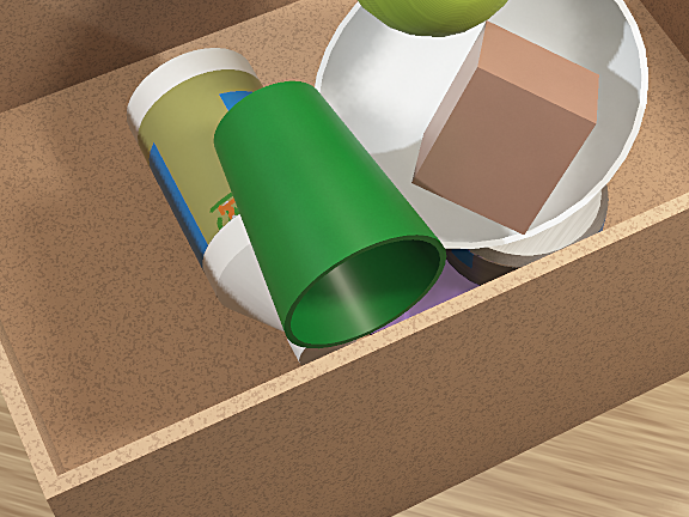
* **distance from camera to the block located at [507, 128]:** 602 mm.
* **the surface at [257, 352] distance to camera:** 692 mm.
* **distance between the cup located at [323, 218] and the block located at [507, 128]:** 91 mm.
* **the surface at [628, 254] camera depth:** 539 mm.
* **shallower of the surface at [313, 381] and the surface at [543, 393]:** The surface at [313, 381].
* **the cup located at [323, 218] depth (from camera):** 574 mm.
